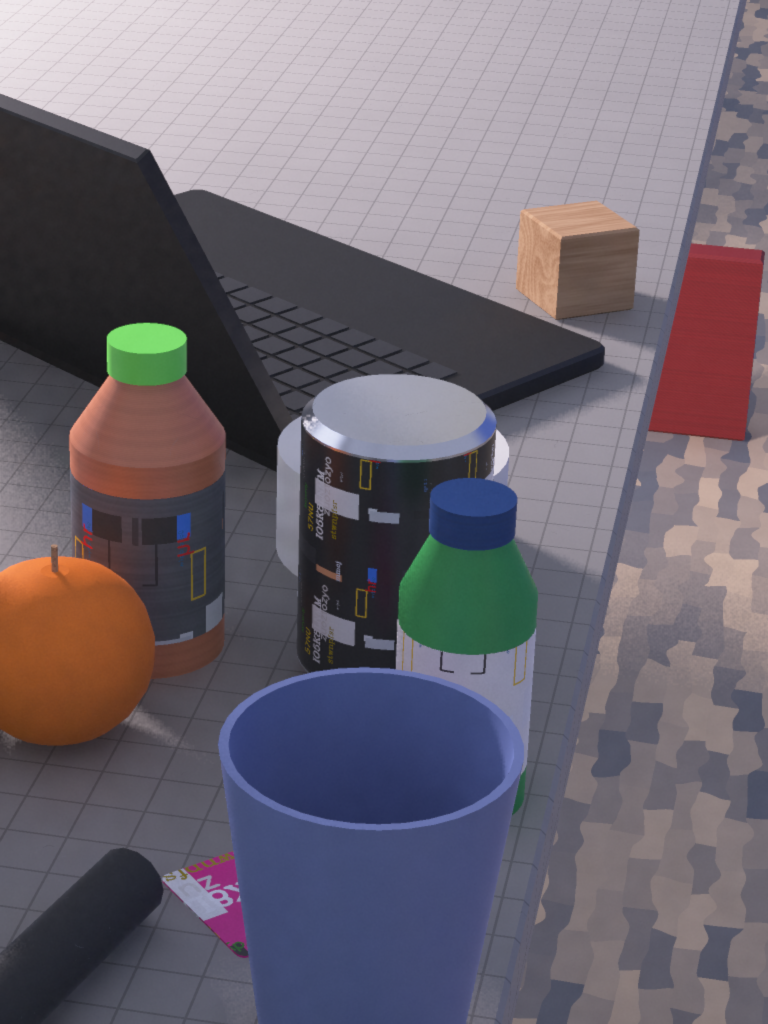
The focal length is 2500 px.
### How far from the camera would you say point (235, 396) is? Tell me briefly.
The camera is 111.1cm from point (235, 396).

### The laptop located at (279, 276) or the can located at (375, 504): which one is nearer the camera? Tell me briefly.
I'd say the can.

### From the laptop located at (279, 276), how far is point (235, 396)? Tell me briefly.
~23.5cm

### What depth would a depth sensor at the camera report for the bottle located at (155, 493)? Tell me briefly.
93.9cm.

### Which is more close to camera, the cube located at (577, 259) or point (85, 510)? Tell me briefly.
Point (85, 510) is the nearer one.

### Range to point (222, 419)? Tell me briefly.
Somewhere near 114.5cm.

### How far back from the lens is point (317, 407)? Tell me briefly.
Its depth is about 94.3cm.

